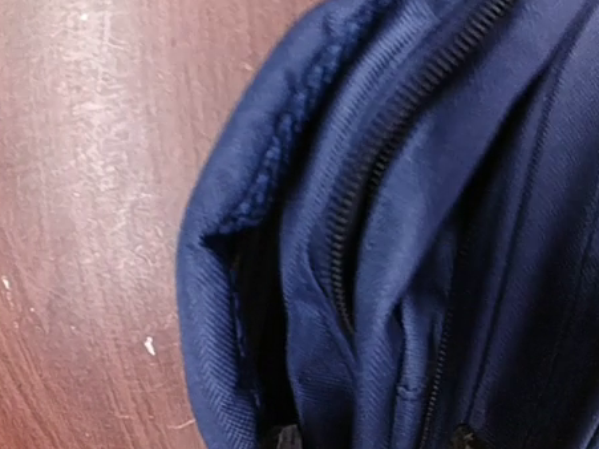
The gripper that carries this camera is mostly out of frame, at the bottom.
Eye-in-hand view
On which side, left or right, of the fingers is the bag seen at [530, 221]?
right
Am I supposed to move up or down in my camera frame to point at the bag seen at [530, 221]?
up
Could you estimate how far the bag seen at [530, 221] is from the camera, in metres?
~0.09 m
